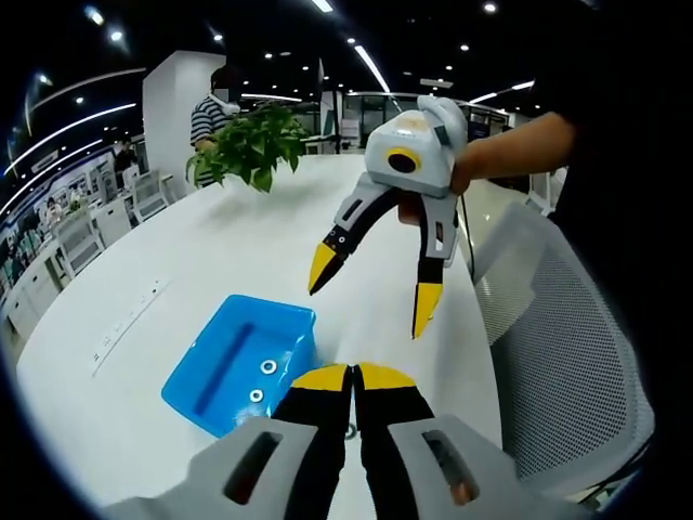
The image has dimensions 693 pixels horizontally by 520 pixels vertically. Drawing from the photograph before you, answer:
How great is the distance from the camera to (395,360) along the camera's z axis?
0.821ft

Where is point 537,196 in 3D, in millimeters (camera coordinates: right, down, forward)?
(1780, -623, 1591)

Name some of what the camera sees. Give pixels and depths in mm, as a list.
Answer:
- container (222, 369): 224 mm

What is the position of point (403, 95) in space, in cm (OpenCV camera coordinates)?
(134.0, -430.2, 470.1)

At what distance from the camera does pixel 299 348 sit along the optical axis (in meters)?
0.213

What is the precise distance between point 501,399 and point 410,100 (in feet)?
21.228

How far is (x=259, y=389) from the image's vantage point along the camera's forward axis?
0.210 metres

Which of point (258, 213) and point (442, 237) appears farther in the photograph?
point (258, 213)

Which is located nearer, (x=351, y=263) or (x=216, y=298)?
(x=216, y=298)

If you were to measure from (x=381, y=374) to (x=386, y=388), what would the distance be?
0.56 inches

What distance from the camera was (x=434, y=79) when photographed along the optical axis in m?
3.772

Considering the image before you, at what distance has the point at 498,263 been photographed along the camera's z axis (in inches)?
13.93

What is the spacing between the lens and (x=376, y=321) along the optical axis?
305 mm

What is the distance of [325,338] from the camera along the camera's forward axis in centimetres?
28.0

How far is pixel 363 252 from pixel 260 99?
518.3 centimetres

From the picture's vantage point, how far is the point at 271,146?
22.46 inches

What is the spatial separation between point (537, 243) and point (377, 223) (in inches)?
14.90
